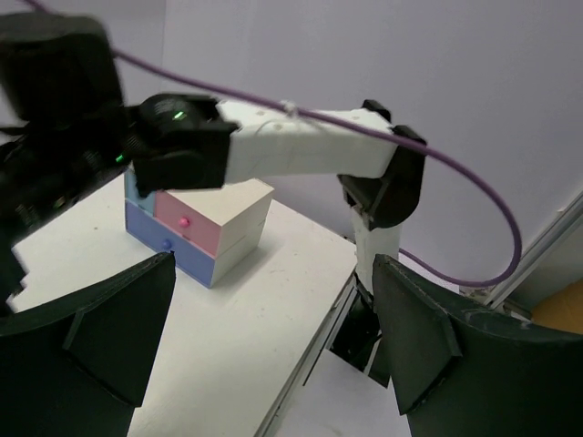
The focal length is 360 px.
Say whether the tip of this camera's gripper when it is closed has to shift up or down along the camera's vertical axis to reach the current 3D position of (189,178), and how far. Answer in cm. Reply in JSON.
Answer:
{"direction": "up", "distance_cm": 5.0}

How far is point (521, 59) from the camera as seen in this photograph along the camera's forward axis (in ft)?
2.097

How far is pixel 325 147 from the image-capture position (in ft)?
1.098

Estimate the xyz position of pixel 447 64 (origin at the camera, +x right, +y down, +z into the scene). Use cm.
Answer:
(31.9, -30.9, 69.4)

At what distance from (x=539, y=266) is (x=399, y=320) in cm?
89.9

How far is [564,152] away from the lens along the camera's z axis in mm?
675

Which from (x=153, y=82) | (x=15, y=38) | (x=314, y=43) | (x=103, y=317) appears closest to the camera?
(x=103, y=317)

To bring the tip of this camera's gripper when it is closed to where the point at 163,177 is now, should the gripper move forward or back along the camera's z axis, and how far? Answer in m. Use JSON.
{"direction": "forward", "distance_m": 0.115}

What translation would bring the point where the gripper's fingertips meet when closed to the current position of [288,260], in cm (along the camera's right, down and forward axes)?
(1.4, 7.0, 65.1)

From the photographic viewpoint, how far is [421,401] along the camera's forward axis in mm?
95

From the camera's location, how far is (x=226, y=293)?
683 millimetres

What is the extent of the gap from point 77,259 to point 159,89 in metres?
0.594

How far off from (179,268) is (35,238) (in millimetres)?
270

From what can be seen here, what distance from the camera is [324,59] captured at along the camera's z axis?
795 mm

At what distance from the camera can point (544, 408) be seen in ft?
0.180

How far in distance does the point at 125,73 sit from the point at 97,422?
0.979 metres

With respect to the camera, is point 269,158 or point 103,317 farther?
point 269,158

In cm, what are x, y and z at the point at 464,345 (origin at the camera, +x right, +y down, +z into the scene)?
(3.7, 2.5, 7.2)

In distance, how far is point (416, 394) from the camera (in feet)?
0.324

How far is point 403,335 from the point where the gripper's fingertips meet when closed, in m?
0.060

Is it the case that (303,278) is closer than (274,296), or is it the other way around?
(274,296)

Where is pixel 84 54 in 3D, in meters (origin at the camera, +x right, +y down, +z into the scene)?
(-0.120, -0.100, 0.212)

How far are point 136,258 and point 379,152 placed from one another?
52.8 centimetres

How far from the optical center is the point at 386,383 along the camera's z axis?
2.044 feet

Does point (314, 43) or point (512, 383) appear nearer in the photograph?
point (512, 383)

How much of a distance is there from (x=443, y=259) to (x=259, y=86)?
63.1cm

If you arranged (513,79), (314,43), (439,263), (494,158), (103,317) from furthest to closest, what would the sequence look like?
(439,263)
(314,43)
(494,158)
(513,79)
(103,317)
